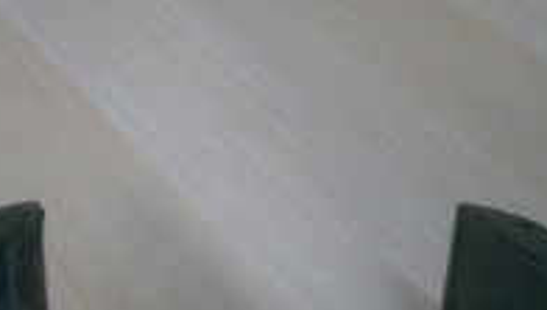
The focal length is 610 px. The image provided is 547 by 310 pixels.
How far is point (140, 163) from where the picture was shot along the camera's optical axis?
0.448 ft

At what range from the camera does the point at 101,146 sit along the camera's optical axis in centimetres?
13.9

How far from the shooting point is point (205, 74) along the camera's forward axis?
14.8 centimetres

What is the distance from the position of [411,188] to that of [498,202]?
1.7 cm

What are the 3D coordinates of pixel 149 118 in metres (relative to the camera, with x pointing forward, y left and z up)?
(0.142, 0.030, 0.009)

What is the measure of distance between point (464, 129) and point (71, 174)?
0.289 ft

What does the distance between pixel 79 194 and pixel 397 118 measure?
7.3 cm

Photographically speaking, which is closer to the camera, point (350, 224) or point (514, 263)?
point (514, 263)

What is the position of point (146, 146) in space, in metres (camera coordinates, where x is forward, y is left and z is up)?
(0.139, 0.030, 0.002)

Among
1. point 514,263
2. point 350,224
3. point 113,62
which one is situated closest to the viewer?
point 514,263

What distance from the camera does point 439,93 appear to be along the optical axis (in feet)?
0.471

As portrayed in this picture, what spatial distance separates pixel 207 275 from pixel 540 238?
0.208ft

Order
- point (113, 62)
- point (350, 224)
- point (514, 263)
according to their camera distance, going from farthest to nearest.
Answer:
point (113, 62) > point (350, 224) > point (514, 263)

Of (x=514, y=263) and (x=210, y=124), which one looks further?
(x=210, y=124)

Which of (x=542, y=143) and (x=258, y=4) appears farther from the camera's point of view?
(x=258, y=4)

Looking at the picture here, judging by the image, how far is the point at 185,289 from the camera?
122 millimetres

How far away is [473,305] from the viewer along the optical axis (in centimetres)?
9.0

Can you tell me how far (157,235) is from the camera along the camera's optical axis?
0.128m

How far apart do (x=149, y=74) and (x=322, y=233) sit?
58 mm

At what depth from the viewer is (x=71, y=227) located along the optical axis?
12.9 cm

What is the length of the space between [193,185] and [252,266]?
0.075 ft

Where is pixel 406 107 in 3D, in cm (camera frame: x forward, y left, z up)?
(14.2, -2.9, 1.0)

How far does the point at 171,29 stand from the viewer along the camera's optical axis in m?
0.155
